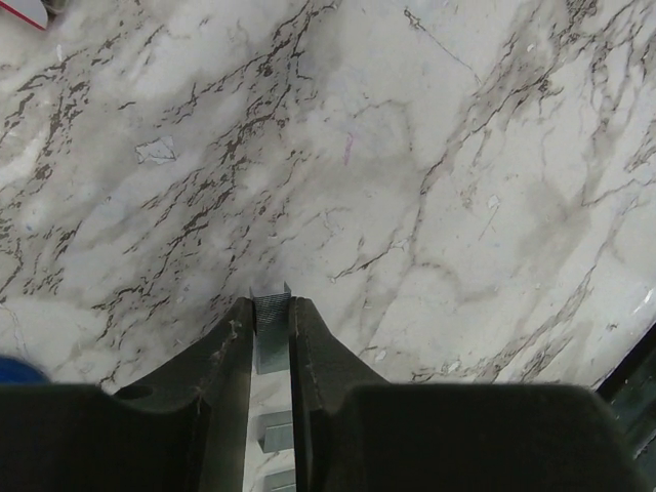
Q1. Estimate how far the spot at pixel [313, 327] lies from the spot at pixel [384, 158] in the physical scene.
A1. Roughly 8.1 cm.

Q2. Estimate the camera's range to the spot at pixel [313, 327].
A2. Roughly 11.3 cm.

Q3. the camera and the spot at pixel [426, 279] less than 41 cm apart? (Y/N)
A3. Y.

